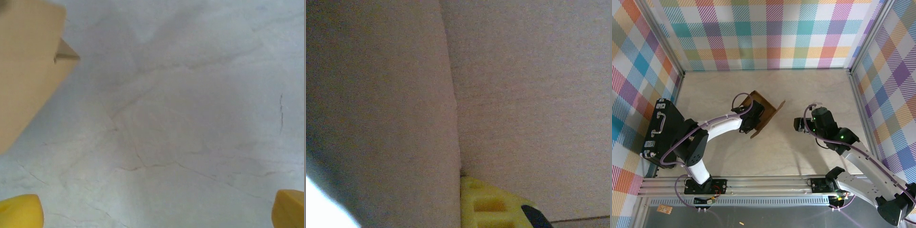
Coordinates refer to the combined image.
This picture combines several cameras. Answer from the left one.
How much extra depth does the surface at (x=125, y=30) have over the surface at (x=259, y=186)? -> roughly 10.7 centimetres
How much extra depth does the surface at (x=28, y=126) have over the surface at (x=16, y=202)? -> roughly 27.5 centimetres
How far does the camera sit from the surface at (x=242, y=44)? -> roughly 31.9 centimetres
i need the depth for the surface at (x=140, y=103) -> roughly 32.7 centimetres
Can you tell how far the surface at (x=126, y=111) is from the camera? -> roughly 32.8 centimetres
